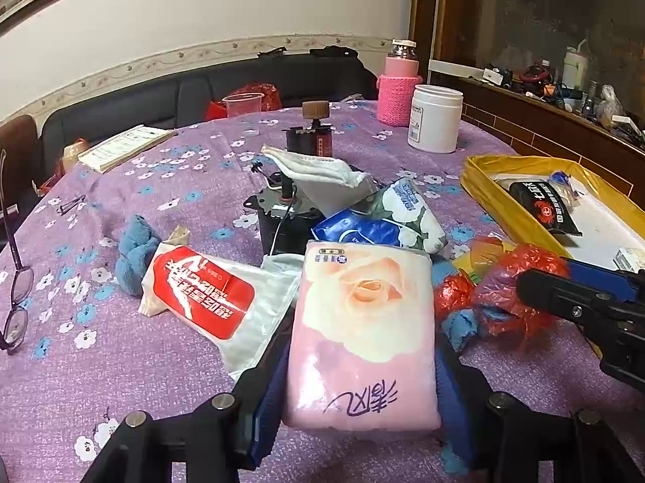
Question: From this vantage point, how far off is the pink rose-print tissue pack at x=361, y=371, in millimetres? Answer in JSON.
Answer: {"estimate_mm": 98}

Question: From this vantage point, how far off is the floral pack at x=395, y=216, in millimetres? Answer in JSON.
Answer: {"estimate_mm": 193}

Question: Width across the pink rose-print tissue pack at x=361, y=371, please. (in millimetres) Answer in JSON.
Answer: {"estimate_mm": 50}

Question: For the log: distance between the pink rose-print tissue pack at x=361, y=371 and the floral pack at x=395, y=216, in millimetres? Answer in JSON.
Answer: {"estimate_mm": 116}

